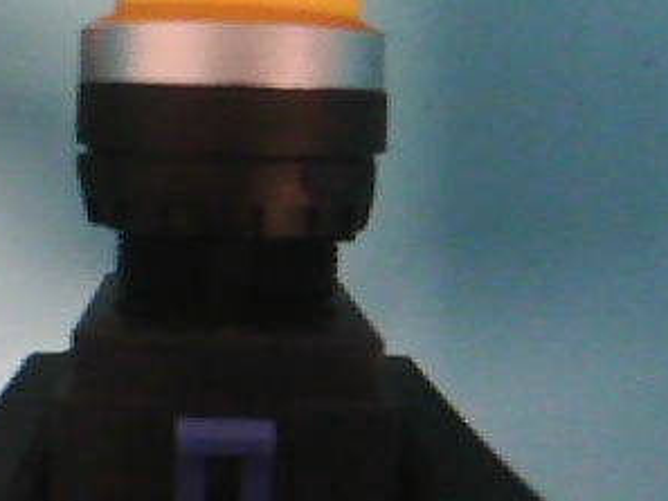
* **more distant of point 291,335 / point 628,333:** point 628,333
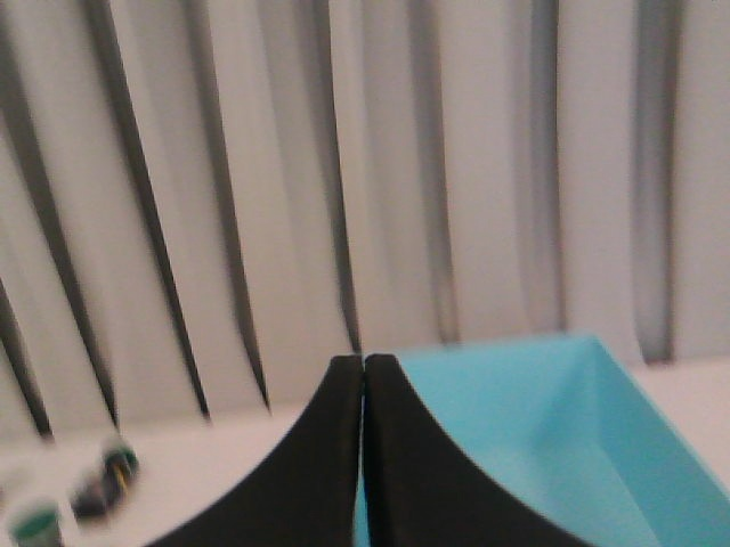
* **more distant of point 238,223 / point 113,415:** point 113,415
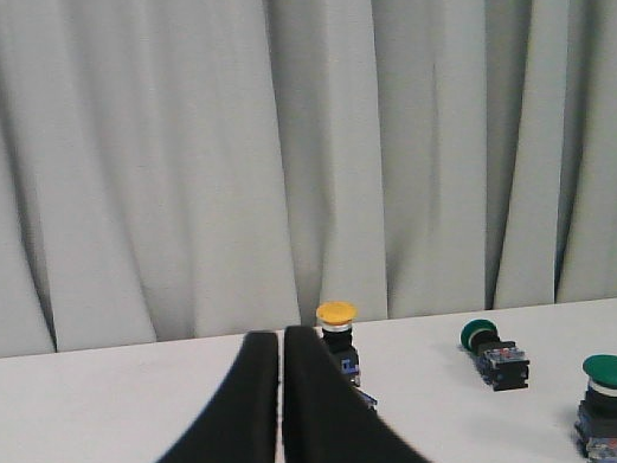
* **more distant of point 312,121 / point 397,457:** point 312,121
